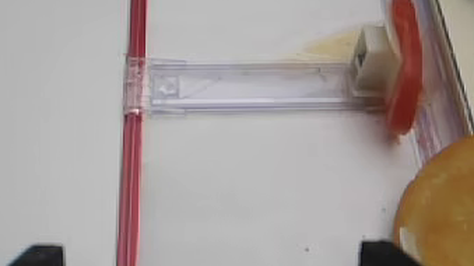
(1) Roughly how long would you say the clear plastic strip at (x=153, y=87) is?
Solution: approx. 13.5 centimetres
